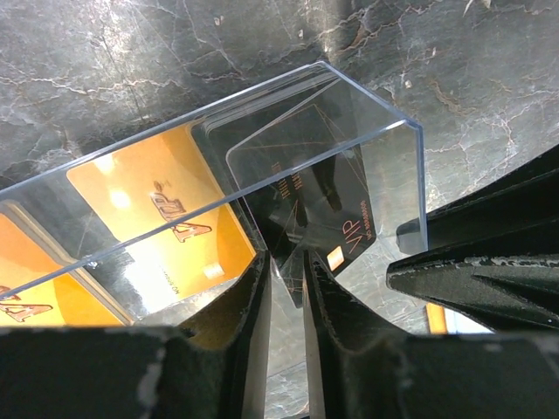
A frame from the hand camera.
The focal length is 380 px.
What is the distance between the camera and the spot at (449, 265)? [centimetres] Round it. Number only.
12

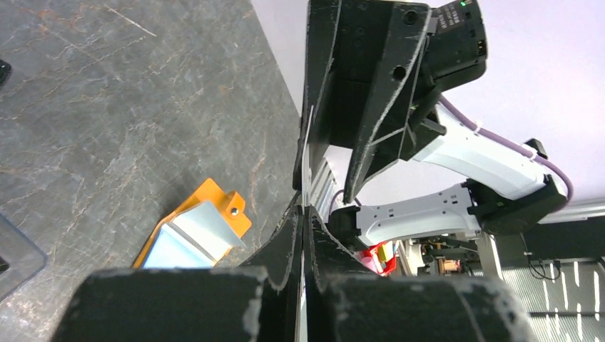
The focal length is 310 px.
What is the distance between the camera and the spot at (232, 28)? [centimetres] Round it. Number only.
60

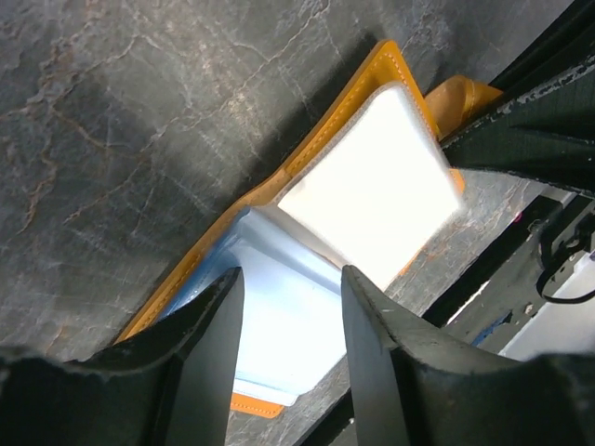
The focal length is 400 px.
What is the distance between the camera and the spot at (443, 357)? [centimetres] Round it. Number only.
7

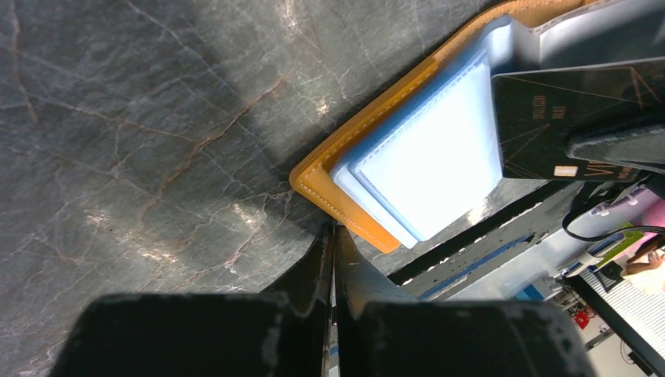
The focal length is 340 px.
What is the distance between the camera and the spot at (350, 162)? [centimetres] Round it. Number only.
11

